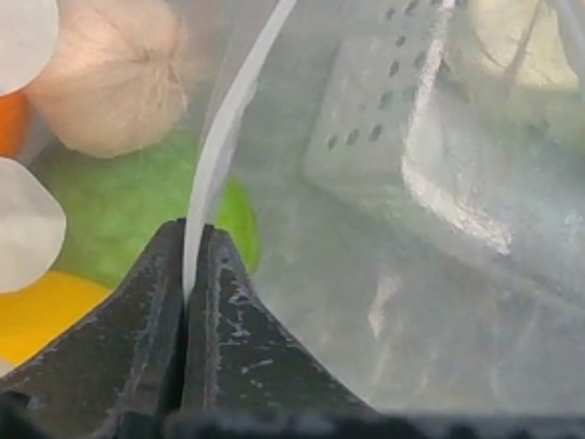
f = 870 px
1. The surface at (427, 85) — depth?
33.2cm.
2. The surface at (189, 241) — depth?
12.9cm.
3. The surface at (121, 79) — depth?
21.0cm.
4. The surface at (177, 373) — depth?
9.3cm.
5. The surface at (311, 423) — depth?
3.5cm.
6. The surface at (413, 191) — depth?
32.9cm.
